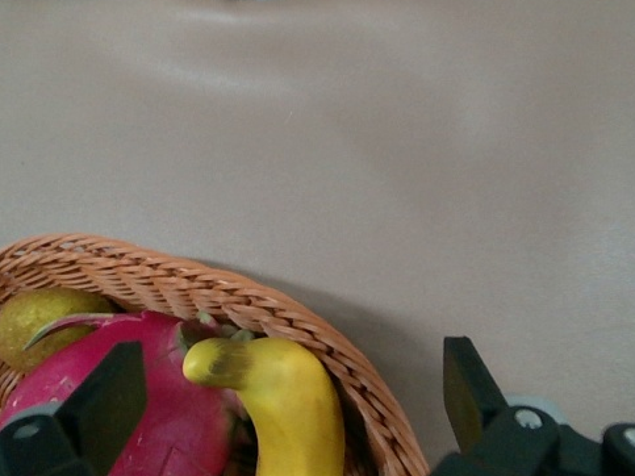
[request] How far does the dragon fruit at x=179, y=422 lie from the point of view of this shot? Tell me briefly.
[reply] Roughly 22.6 centimetres.
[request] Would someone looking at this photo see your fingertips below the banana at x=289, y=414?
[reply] No.
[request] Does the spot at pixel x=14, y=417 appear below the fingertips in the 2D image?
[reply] Yes.
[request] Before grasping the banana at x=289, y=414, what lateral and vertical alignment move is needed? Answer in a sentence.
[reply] Jog 0.6 centimetres to the left and 5.5 centimetres down.
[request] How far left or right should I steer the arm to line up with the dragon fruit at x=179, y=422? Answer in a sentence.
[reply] My estimate is 5.6 centimetres to the left.
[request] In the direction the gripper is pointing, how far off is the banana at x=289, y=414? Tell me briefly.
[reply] Close to 5.6 centimetres.
